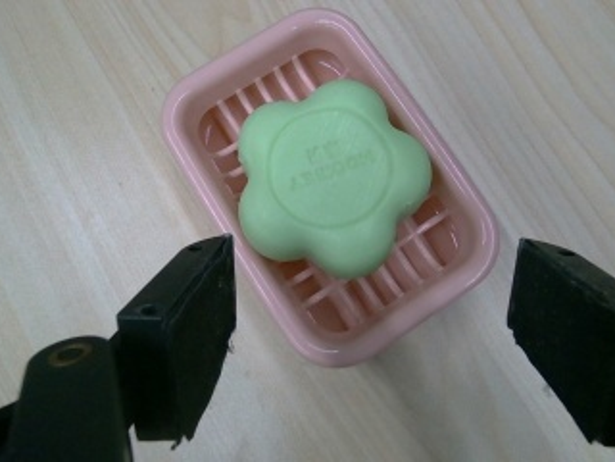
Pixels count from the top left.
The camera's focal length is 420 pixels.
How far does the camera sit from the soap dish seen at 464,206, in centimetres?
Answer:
roughly 14.8 centimetres
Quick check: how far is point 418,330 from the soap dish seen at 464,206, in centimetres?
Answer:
roughly 5.6 centimetres
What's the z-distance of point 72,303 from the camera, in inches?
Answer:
roughly 7.2 inches
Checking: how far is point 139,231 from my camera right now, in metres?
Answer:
roughly 0.186 metres
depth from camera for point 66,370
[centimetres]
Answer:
roughly 6.2 centimetres
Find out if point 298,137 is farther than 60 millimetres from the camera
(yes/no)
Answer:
yes
